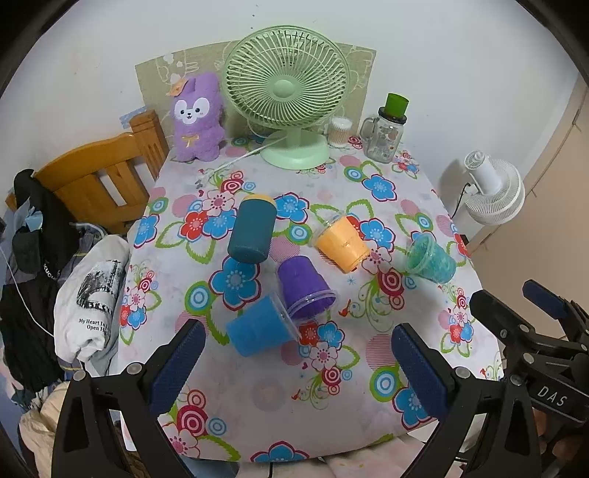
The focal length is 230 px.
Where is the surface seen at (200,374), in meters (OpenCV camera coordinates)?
(-0.140, 0.172, 0.274)

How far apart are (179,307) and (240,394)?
0.166 m

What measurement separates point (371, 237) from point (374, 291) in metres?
0.110

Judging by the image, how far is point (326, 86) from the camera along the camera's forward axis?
287mm

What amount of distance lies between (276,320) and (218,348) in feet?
0.379

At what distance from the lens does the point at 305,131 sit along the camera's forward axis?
0.546 metres

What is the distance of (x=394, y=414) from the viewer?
254mm

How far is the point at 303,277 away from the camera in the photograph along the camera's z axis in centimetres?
29.6

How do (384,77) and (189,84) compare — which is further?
(384,77)

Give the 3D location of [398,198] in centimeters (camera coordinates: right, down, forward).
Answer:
(23.3, -13.4, 47.1)

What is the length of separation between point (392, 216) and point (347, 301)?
221 millimetres

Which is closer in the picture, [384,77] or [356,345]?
[356,345]

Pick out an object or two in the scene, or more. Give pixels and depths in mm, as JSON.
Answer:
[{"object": "small swab jar", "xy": [339, 132], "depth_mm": 517}, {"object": "green desk fan", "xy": [287, 92], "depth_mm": 294}, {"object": "purple plush toy", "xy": [199, 118], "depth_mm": 411}, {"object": "dark teal cup", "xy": [252, 230], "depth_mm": 343}, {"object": "light blue cup", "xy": [258, 331], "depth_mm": 258}, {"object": "orange cup", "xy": [342, 245], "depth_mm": 331}]

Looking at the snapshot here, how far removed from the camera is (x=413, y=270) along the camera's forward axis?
0.353 metres

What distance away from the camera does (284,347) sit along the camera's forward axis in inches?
12.03

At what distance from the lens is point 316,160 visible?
502 mm

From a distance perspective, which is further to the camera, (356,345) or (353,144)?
(353,144)

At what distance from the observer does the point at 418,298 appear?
1.154 ft
